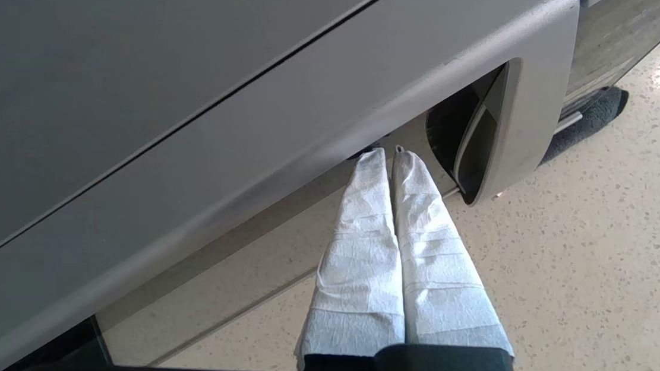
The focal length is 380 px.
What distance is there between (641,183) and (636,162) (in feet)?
0.062

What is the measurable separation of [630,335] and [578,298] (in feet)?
0.152

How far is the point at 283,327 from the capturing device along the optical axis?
1.238 feet

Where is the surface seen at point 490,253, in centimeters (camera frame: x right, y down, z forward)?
(14.5, 6.1, 33.7)

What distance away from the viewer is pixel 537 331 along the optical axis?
31.8 centimetres

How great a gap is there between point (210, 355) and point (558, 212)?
1.186ft

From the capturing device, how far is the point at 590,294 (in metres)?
0.310

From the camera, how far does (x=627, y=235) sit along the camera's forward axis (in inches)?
12.18

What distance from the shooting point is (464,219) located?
0.347 metres

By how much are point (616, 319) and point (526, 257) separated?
3.30 inches

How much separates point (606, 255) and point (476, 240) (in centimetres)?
10.7

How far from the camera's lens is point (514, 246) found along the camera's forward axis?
33.2cm

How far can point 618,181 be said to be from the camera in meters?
0.317

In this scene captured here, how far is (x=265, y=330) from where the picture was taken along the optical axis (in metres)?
0.382

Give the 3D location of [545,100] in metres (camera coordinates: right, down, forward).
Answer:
(0.075, -0.030, 0.129)

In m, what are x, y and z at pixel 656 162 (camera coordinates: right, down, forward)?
(0.281, -0.019, 0.311)

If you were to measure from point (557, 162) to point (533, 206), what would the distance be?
0.046 meters

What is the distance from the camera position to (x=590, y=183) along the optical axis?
323 mm
